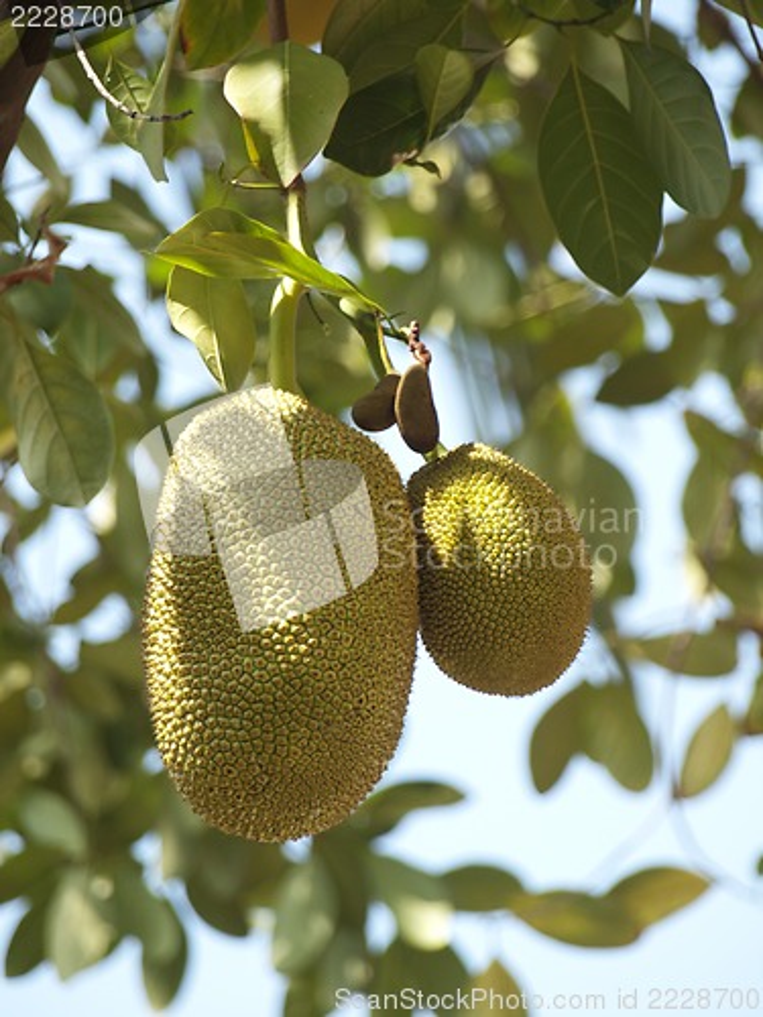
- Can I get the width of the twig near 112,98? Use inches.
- Around 0.2 inches, I'd say.
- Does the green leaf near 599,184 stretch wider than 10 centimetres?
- No
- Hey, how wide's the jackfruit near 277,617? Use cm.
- I'd estimate 16.2 centimetres.
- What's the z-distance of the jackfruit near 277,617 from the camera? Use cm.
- It's 143.1 centimetres away.
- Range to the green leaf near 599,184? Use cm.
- 165.5 centimetres, roughly.
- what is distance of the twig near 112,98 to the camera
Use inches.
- Its depth is about 59.8 inches.
